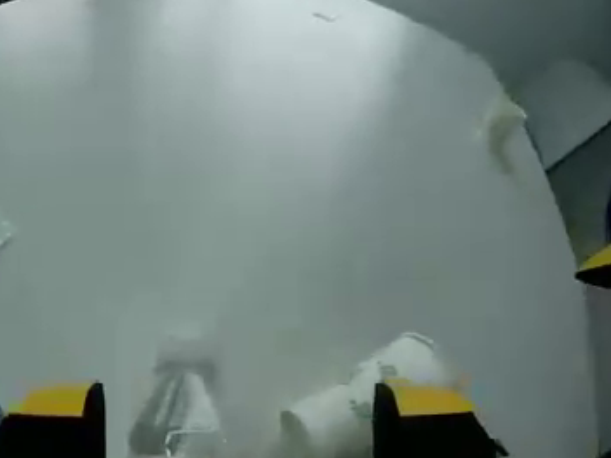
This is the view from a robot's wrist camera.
Judging by depth only, is the point at column 310, row 190 nearer to the viewer than the cup at column 347, row 408? Reply YES or NO.

NO

How far does the white table at column 239, row 119 lie from the point of view of this shot?

0.378 m

Estimate how far from the lens the point at column 131, row 375 is.

0.185 m

Camera distance of the point at column 261, row 437?

0.185 m

Range to the point at column 335, row 436?

0.149 m

Could you estimate how far the point at column 7, row 218 is from the camera?

0.218 m

Let me know the depth of the point at column 258, row 307.

0.242 m

